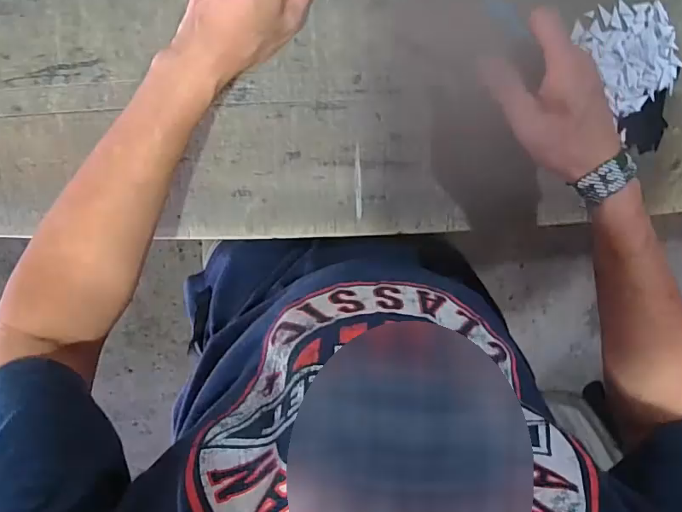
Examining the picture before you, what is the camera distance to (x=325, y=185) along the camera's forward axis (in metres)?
0.452

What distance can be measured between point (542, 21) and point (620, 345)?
24.5 centimetres

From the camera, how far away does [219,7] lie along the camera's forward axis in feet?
1.040

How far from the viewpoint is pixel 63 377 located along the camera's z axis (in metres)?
0.289

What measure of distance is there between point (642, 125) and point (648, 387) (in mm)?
266

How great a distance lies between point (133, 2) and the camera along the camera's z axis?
1.197ft

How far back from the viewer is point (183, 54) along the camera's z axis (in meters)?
0.330

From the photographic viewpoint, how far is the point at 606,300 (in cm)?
36.7

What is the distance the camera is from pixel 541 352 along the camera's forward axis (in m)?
1.670

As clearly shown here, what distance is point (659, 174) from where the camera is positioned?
485mm

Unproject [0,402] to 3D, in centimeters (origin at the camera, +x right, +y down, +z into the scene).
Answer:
(-19.3, 9.5, 25.0)

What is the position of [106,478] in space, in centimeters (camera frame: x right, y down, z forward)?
(-12.6, 13.0, 25.3)

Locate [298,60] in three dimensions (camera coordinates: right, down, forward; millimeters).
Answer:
(-34, -158, 404)

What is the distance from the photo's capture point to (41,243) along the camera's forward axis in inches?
11.77

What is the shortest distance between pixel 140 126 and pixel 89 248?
86mm
